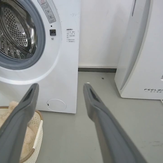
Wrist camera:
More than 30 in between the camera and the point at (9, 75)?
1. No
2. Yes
1
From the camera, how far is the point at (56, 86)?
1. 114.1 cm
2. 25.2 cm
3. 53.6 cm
3
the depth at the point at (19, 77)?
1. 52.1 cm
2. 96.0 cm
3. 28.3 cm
1
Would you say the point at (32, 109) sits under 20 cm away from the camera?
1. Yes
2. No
1
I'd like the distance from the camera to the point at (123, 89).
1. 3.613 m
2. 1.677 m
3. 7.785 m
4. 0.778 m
4
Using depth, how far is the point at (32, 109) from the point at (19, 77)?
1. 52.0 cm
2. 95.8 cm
1
